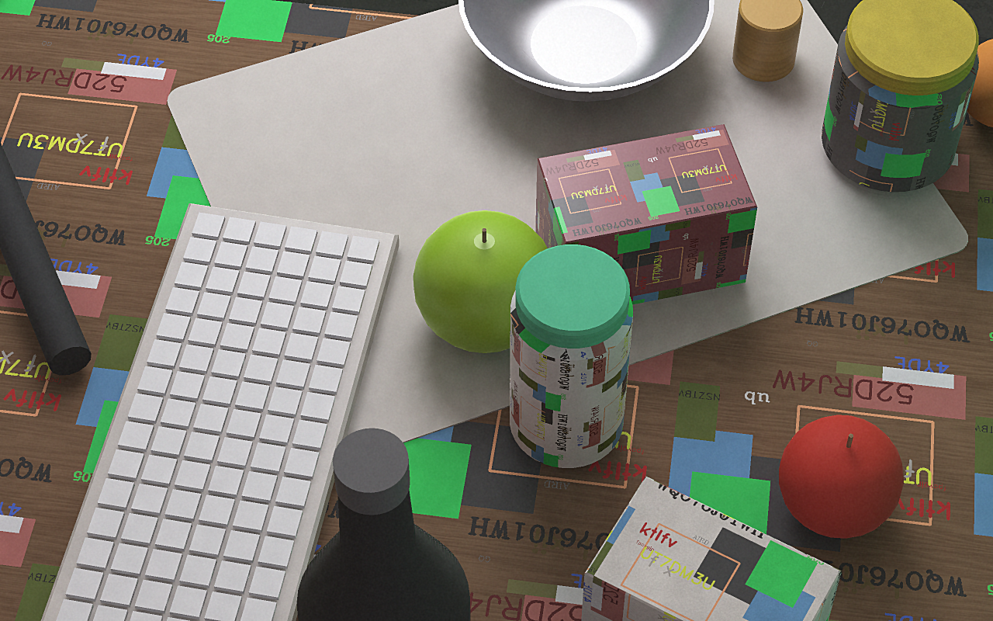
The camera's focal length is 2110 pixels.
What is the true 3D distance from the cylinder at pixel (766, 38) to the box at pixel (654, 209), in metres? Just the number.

0.18

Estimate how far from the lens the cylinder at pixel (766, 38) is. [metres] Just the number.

1.32

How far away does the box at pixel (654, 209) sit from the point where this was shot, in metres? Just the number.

1.20

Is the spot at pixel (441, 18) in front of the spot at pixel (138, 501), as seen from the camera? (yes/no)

no

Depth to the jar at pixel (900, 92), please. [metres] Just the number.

1.23

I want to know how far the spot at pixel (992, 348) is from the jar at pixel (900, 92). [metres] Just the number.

0.16

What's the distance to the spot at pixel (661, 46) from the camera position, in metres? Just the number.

1.36

